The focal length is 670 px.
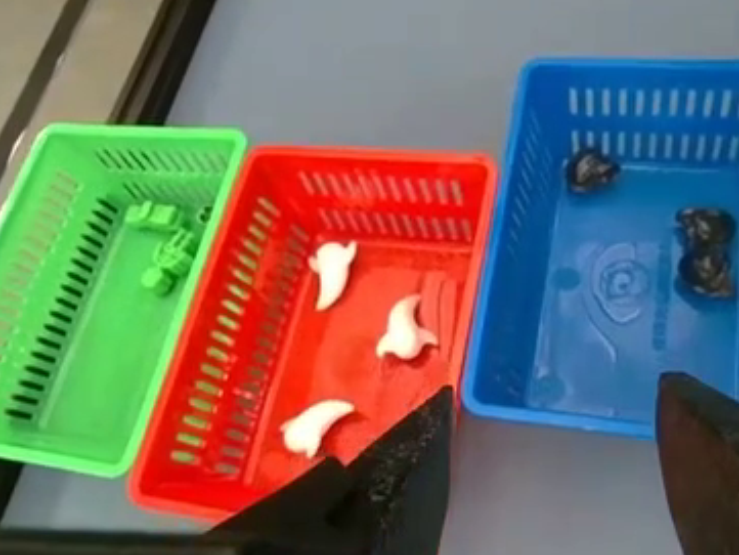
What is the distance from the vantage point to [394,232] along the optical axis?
317 millimetres

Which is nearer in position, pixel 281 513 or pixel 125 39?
pixel 281 513

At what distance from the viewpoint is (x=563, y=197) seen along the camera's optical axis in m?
0.301

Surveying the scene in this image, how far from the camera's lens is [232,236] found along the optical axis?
0.290 metres

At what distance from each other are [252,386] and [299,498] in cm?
24.0

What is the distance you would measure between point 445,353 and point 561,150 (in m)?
0.107

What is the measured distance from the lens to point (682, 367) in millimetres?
254

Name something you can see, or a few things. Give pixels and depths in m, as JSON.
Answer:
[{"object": "white trinkets", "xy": [402, 332], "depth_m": 0.290}]

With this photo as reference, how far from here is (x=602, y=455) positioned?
9.93 inches

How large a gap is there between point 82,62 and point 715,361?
183.9cm

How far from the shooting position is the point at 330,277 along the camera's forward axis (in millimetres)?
316

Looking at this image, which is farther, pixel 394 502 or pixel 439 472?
pixel 439 472

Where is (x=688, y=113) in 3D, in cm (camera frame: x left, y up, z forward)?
(-13.5, 7.0, 26.3)

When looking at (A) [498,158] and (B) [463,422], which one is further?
(A) [498,158]

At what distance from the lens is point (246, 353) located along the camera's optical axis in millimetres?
298

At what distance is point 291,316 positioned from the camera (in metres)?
0.321

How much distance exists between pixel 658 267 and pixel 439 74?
0.528ft

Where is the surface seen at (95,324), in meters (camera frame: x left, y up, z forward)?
(0.134, -0.024, 0.356)
